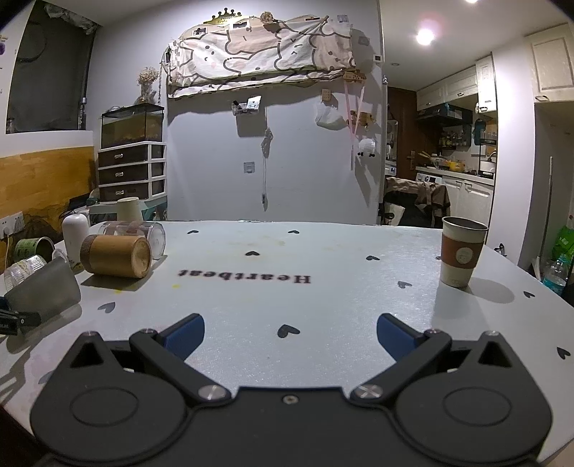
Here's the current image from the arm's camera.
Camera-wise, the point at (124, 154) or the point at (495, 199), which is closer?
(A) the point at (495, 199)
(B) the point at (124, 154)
B
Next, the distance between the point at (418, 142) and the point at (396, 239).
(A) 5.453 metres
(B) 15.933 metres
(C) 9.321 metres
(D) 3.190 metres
D
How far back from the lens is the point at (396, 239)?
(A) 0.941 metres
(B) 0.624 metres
B
